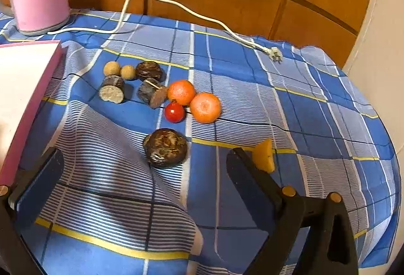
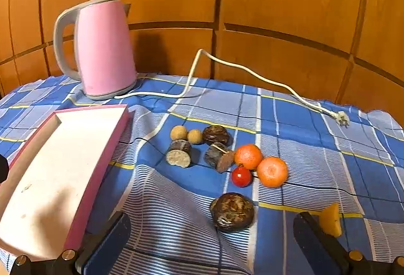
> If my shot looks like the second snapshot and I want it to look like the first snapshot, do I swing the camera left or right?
Right.
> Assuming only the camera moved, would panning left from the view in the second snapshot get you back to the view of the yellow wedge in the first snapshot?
No.
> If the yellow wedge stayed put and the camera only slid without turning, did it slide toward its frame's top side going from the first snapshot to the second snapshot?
Yes.
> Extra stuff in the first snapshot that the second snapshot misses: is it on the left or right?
Right.
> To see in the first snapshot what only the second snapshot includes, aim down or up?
Up.
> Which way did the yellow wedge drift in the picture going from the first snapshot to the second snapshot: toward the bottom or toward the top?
Toward the bottom.
